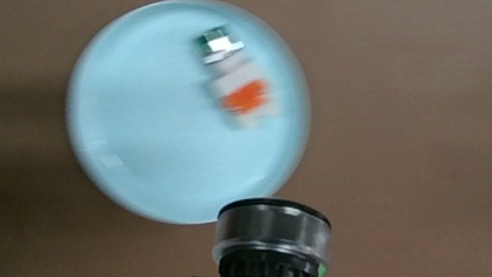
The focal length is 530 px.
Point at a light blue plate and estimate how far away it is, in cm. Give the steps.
Position in the image: (154, 138)
Edges: (78, 158), (295, 60)
Size in pixels = √((295 − 78)² + (158 − 60)²) = 238 px
True size ≈ 19.5 cm
Depth = focal length × true size / size in pixels = 530 × 19.5 / 238 = 43.4 cm
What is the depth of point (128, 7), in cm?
41.1
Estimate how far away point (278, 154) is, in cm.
45.1
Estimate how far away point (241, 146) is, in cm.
44.9
